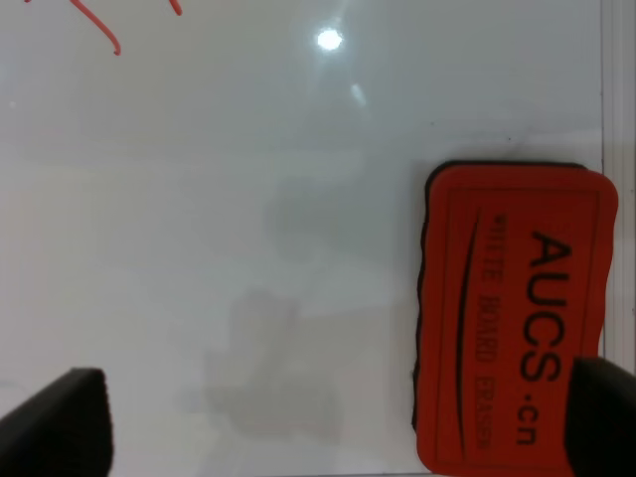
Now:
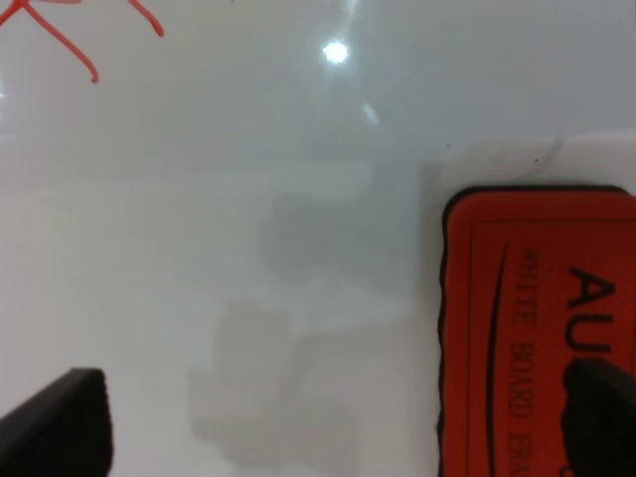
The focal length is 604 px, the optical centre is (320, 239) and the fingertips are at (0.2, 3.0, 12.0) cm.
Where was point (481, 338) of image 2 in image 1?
[454, 293]
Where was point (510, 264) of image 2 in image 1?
[481, 227]
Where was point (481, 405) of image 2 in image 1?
[452, 352]
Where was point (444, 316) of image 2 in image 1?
[423, 275]
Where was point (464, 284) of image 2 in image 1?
[442, 247]
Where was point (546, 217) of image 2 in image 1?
[514, 188]
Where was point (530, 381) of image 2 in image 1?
[495, 330]
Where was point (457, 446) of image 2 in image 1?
[430, 389]
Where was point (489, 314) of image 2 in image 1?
[462, 273]
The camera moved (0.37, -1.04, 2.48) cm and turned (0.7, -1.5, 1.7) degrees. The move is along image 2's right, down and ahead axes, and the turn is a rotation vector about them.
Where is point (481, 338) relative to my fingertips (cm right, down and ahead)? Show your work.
Same point in image 1: (454, 293)
Lens distortion: small
With the camera's turn undone = (454, 293) rotated by (-0.7, 1.5, -1.7) degrees = (473, 297)
Parallax in y = 297 - 338 = -41 px
Pixels from centre = 297 - 239 = 58 px
Depth = (focal length * move down - pixels from centre * move ahead) / parallax = (604 * (-1.04) - 58 * 2.48) / (-41) = (-628.16 - 143.84) / (-41) = -772 / (-41) = 18.8 cm
Right of the camera = (x - centre x) * depth / focal length = (481 - 320) * 18.8 / 604 = 5.0 cm
Down from the camera = (y - centre y) * depth / focal length = (338 - 239) * 18.8 / 604 = 3.1 cm
Offset = (right, down, depth) - fingertips = (5.0, 3.1, 18.8) - (0.2, 3.0, 12.0) = (4.8, 0.1, 6.8) cm
Is that point where the fingertips would close? no
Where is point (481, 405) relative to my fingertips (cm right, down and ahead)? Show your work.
Same point in image 1: (452, 352)
Lens distortion: small
With the camera's turn undone = (452, 352) rotated by (-0.7, 1.5, -1.7) degrees = (472, 356)
Parallax in y = 356 - 405 = -49 px
Pixels from centre = 356 - 239 = 117 px
Depth = (focal length * move down - pixels from centre * move ahead) / parallax = (604 * (-1.04) - 117 * 2.48) / (-49) = (-628.16 - 290.16) / (-49) = -918.32 / (-49) = 18.7 cm
Right of the camera = (x - centre x) * depth / focal length = (481 - 320) * 18.7 / 604 = 5.0 cm
Down from the camera = (y - centre y) * depth / focal length = (405 - 239) * 18.7 / 604 = 5.1 cm
Offset = (right, down, depth) - fingertips = (5.0, 5.1, 18.7) - (0.2, 3.0, 12.0) = (4.8, 2.1, 6.7) cm
Is that point where the fingertips would close? no
